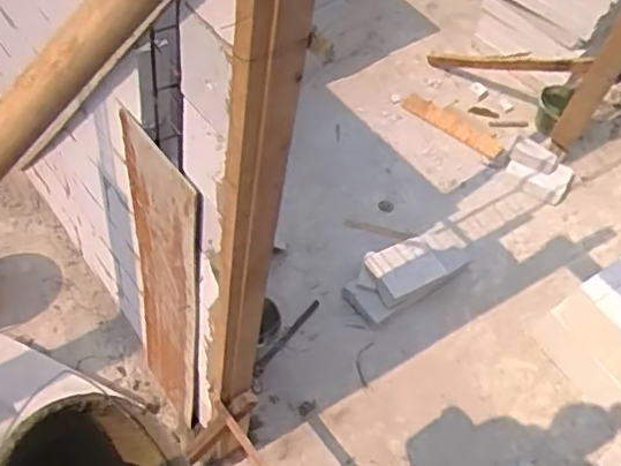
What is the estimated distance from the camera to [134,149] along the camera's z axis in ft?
4.58

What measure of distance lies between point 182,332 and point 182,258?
0.31 metres

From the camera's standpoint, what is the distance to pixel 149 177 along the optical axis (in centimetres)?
140.0

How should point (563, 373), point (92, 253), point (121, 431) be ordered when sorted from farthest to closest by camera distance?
point (563, 373) > point (92, 253) > point (121, 431)

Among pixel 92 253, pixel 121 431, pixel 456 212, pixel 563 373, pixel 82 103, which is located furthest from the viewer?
pixel 456 212

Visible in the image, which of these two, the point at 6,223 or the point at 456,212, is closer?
the point at 6,223

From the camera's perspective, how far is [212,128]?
1.15m

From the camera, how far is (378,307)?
247.7cm

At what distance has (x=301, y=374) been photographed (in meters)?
2.35

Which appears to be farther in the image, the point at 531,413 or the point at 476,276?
the point at 476,276

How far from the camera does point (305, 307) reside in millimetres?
2471

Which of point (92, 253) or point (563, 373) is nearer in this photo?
point (92, 253)

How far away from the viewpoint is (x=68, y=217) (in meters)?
2.22

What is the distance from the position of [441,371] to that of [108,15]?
2004 millimetres

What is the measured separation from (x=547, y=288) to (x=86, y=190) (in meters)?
1.75

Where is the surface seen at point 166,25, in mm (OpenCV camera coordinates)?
(-252, -362, 1164)

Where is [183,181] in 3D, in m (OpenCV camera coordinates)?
(-0.251, -0.102, 1.321)

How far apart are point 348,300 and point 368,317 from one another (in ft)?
0.31

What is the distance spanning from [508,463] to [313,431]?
25.45 inches

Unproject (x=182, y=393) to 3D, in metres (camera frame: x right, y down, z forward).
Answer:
(-0.395, 0.497, 2.059)

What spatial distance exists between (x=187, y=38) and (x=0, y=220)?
1.62 metres

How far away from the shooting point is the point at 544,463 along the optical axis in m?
2.27

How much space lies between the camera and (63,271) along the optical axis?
2323 mm
